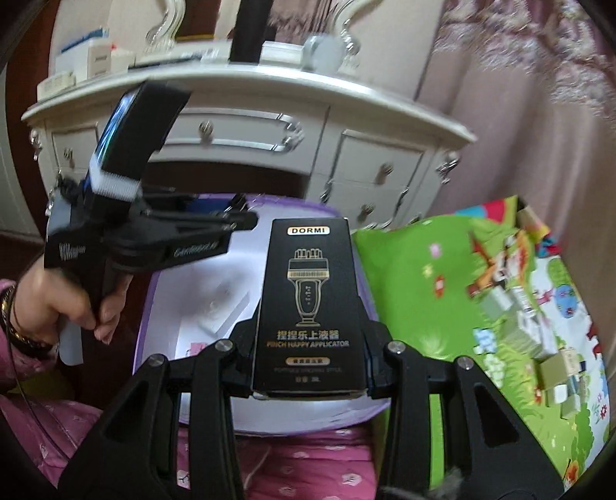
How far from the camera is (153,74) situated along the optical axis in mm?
263

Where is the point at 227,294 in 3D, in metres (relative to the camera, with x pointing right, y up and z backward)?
(-0.118, -0.076, -0.316)

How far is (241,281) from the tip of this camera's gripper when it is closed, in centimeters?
23.7

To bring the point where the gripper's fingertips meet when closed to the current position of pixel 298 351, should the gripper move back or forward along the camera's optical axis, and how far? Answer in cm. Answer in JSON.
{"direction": "back", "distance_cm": 5.1}

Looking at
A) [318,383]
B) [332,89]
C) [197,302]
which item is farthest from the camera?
[332,89]

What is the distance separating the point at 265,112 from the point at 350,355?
1.402ft

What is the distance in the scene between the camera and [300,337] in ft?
0.270

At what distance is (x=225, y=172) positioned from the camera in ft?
1.961

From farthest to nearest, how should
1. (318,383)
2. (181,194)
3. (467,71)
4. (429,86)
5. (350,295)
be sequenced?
(429,86) > (467,71) > (181,194) > (350,295) > (318,383)

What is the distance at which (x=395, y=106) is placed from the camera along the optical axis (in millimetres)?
347

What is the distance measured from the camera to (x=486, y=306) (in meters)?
0.281

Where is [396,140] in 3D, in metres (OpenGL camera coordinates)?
(0.176, 0.204, -0.435)

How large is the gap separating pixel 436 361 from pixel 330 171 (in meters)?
0.438

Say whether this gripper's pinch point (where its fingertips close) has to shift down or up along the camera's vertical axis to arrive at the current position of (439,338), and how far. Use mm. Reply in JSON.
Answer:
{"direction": "down", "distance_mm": 82}

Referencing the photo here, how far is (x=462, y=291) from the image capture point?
0.299 m

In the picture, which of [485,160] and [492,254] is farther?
[485,160]

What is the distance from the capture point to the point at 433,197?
0.557 m

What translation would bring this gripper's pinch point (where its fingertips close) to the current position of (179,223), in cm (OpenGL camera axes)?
(-8.4, 4.7, -0.4)

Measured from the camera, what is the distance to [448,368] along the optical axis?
0.067 m

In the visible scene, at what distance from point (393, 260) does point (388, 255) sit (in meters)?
0.011

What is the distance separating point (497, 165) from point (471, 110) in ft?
0.599

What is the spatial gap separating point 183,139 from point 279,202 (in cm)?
25.0

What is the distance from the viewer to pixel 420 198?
56.1 centimetres

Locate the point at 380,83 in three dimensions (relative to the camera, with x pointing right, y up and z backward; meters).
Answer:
(0.263, 0.588, -0.720)

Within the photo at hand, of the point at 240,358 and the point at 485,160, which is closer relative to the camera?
the point at 240,358

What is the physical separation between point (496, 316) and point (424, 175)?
37.0 centimetres

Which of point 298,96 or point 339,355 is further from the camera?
point 298,96
